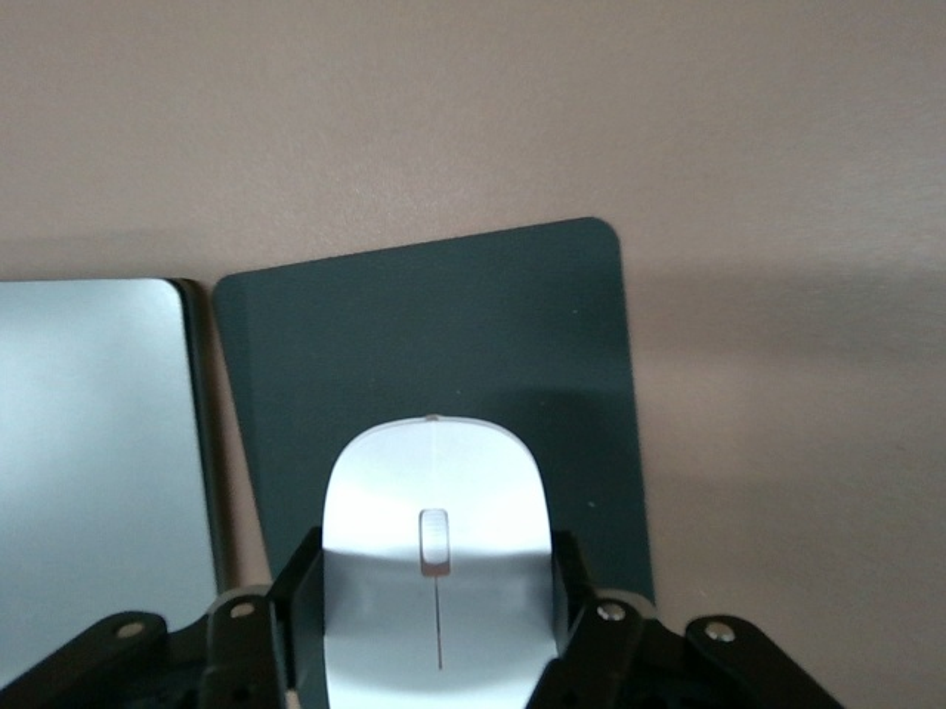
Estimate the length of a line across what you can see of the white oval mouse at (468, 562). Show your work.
Real span: about 5.3 cm
Edges: (326, 564), (550, 561)
Span in the image = sqrt((550 - 326)^2 + (564 - 561)^2) = 224 px
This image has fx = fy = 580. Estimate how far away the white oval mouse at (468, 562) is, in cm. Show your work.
Distance = focal length * real span / span in the image = 580 * 5.3 / 224 = 13.7 cm
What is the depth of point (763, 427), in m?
0.20
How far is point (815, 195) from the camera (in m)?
0.19
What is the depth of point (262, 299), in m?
0.23
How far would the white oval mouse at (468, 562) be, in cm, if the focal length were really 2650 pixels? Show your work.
Distance = focal length * real span / span in the image = 2650 * 5.3 / 224 = 62.7 cm
